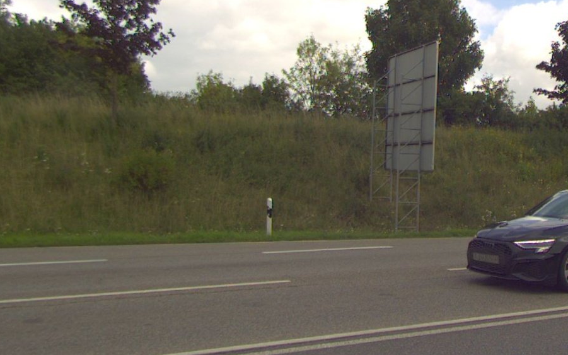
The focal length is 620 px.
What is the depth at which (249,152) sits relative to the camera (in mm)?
22049

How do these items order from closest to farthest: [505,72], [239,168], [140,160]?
[140,160] → [239,168] → [505,72]

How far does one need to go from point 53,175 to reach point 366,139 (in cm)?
1082

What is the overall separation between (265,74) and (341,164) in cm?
1008

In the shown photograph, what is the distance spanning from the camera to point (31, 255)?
39.2 ft

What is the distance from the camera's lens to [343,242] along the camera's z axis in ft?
44.8

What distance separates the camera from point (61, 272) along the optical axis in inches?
393

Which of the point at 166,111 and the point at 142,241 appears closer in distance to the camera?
the point at 142,241

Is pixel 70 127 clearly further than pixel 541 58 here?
No

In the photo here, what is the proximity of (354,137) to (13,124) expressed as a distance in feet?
37.8

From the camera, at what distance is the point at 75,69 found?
31.9 metres

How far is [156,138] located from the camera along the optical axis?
22345 millimetres

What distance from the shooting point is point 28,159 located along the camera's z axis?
67.5 feet

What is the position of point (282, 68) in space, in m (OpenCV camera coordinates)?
(0.02, -4.98, 30.12)

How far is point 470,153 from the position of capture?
80.1 ft

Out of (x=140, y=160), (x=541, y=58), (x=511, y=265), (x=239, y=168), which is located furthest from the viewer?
(x=541, y=58)

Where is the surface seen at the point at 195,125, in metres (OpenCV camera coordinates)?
(-2.99, -1.77, 22.91)

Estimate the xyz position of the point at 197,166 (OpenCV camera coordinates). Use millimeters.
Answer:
(-2704, -331, 21211)

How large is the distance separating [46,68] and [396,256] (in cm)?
2401

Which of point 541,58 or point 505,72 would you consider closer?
point 541,58

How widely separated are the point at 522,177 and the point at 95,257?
1734 centimetres

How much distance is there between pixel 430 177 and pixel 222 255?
1304 cm

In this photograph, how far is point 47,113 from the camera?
79.4 ft
